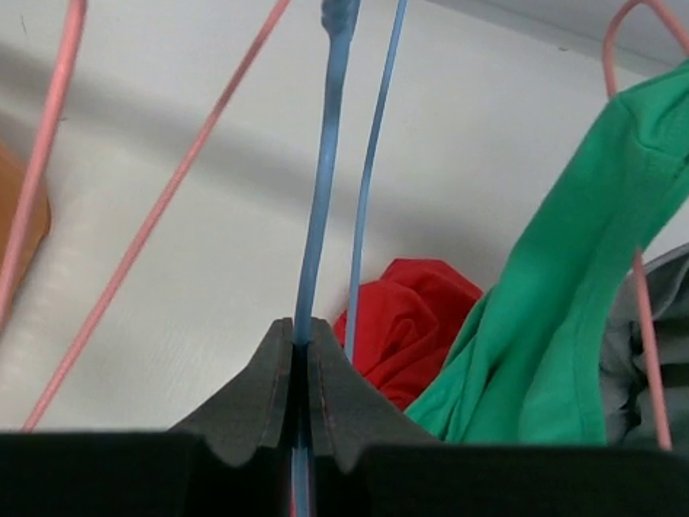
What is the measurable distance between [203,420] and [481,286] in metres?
0.48

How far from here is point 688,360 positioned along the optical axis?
376 mm

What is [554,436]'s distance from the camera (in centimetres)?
28.2

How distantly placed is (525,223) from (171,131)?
0.35m

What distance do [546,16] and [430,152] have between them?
7.46 inches

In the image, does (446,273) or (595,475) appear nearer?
(595,475)

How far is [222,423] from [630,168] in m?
0.20

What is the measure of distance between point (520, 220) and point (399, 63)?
0.651 feet

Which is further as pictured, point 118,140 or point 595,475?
point 118,140

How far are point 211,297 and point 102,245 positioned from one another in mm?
118

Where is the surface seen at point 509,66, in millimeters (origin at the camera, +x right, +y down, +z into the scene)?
(165, -193, 586)

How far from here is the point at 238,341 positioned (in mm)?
514

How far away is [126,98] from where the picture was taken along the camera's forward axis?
22.06 inches

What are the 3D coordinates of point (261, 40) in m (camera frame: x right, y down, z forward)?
(-0.085, -0.222, 0.575)

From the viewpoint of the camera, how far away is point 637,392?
44.9 centimetres

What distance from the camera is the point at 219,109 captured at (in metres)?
0.56

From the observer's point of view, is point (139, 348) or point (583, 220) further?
point (139, 348)

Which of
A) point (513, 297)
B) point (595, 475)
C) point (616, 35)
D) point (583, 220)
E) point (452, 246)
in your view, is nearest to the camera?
point (595, 475)

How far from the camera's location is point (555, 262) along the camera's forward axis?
0.912 ft

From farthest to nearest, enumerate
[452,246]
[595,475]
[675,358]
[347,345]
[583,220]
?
1. [452,246]
2. [347,345]
3. [675,358]
4. [583,220]
5. [595,475]

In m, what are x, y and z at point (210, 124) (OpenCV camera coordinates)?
(-0.132, -0.132, 0.553)

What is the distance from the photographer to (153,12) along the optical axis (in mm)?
582

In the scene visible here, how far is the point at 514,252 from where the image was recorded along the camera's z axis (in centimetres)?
28.9
